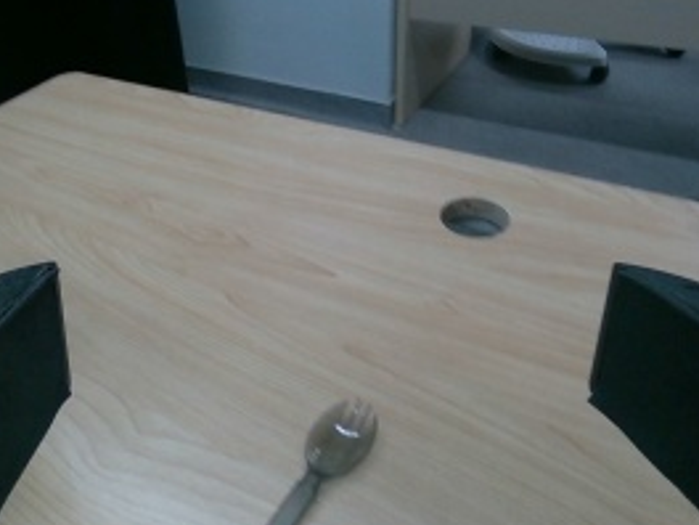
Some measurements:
The depth of the metal spork near <319, 457> is 292 millimetres.
The depth of pixel <432, 489> is 284 millimetres.
The depth of pixel <536, 176> is 477 millimetres.
The depth of pixel <281, 510> is 275 millimetres.
The depth of pixel <268, 86> is 1802 millimetres.
The depth of pixel <289, 78> is 1773 millimetres.
Pixel <634, 152> appears at a camera distance of 1561 millimetres.
